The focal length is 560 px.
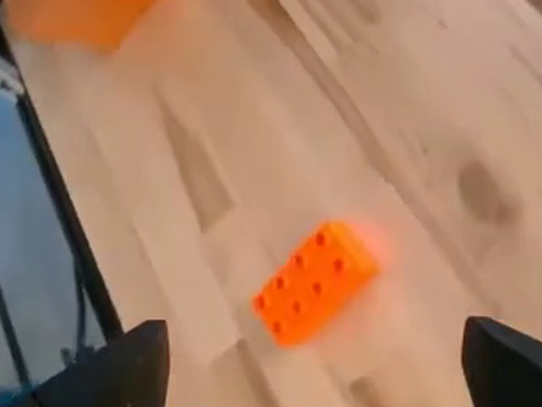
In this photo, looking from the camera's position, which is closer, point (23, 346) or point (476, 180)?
point (476, 180)

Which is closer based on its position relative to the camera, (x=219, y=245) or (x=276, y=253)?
(x=276, y=253)

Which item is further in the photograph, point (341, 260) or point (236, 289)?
point (236, 289)

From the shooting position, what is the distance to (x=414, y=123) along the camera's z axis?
27.2 centimetres

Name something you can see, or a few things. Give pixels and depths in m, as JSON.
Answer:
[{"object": "loose orange brick", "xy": [313, 284], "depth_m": 0.275}]

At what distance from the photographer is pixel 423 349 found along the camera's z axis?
0.257 m

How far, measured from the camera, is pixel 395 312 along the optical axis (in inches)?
10.52

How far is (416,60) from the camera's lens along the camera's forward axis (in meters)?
0.275

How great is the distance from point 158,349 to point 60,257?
1.888m

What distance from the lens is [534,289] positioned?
9.10 inches

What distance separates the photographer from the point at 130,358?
86 mm

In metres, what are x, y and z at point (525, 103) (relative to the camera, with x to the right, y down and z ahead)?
(0.110, -0.043, 0.243)

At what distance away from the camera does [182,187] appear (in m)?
0.366

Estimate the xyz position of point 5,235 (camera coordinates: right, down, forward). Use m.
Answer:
(-1.006, 0.121, 2.086)

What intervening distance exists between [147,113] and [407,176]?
202 millimetres

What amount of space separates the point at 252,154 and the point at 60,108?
214mm

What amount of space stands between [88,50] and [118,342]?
1.314 feet

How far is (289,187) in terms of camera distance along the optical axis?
31.4cm
